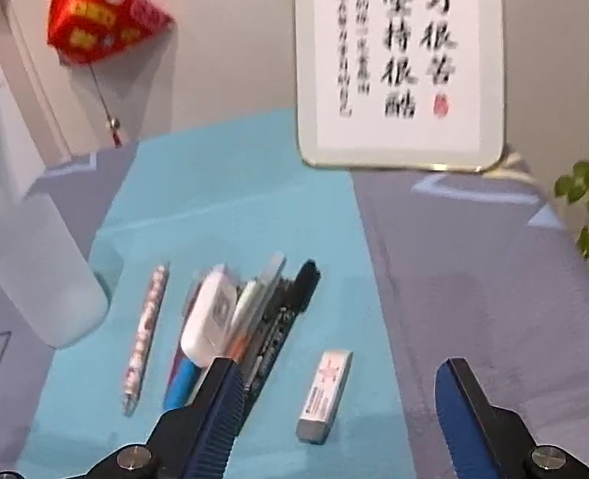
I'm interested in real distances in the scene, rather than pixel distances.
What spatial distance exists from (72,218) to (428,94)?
0.382 metres

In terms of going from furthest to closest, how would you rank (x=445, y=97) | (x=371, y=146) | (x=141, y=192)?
(x=141, y=192)
(x=371, y=146)
(x=445, y=97)

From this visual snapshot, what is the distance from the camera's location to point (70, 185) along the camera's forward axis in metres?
0.528

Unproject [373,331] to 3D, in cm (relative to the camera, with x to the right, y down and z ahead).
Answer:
(4.9, 5.7, 27.9)

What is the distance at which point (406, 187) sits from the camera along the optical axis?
1.259 ft

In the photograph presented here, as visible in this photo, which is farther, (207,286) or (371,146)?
(371,146)

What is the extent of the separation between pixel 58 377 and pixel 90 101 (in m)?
0.602

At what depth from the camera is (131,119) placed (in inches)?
30.53

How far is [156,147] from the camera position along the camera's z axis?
0.550 meters

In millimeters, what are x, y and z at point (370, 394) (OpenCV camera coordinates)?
(41, 86, 246)

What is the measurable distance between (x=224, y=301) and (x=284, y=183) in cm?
16.3

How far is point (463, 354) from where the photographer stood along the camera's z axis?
250mm

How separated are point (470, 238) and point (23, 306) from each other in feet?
1.085

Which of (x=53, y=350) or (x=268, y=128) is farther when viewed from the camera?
(x=268, y=128)

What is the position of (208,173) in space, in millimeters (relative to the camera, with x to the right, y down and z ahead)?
(-89, -68, 470)

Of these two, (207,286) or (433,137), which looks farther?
(433,137)

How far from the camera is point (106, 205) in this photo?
1.528 feet

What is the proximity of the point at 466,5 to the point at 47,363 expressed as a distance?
0.447 m

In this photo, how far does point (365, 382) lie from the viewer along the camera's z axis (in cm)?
25.3

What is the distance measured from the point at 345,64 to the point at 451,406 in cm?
35.5

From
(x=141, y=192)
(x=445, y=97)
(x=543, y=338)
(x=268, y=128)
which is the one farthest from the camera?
(x=268, y=128)

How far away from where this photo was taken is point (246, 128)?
0.534m

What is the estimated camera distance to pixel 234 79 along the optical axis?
0.725 metres
